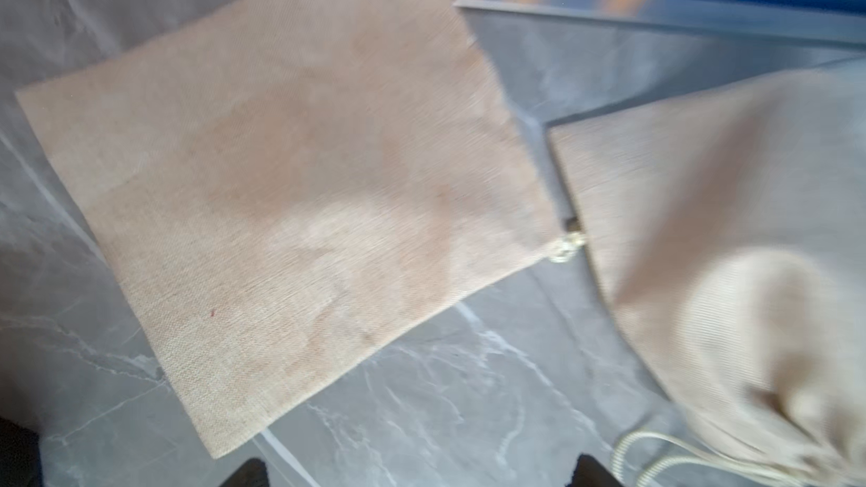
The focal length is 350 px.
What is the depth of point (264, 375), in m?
0.198
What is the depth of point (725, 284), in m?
0.174
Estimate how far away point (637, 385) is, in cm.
23.3
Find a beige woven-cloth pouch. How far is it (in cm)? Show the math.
Pixel: (291, 161)
Edges: (116, 276), (492, 70)
Size in the image = sqrt((492 - 116)**2 + (276 - 70)**2) = 429 px
True size ~ 24.3 cm
Depth = focal length * true size / size in the image = 350 * 24.3 / 429 = 19.8 cm
